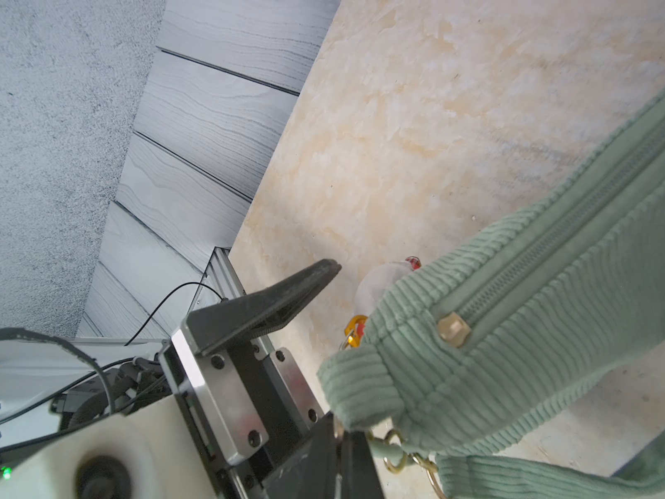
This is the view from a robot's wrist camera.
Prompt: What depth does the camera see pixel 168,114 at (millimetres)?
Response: 520 mm.

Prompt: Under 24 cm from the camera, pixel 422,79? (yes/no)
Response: No.

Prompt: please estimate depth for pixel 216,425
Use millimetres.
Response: 113 mm.

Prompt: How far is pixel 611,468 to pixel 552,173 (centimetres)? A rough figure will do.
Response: 20 cm.

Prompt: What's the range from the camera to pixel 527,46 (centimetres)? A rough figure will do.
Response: 27 cm.

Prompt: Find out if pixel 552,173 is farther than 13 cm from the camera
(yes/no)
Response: Yes.

